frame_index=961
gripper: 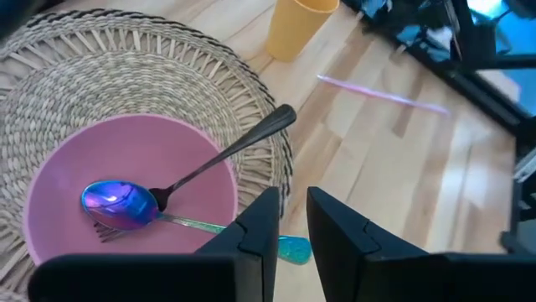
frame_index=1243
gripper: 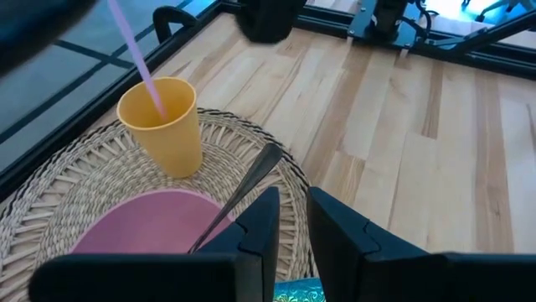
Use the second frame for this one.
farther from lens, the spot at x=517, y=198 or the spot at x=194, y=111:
The spot at x=517, y=198.
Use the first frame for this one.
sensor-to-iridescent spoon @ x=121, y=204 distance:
24 centimetres.
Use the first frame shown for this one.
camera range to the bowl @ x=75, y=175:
23 centimetres.
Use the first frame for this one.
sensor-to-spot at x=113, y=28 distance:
35 centimetres.
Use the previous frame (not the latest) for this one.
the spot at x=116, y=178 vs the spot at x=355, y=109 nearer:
The spot at x=116, y=178.
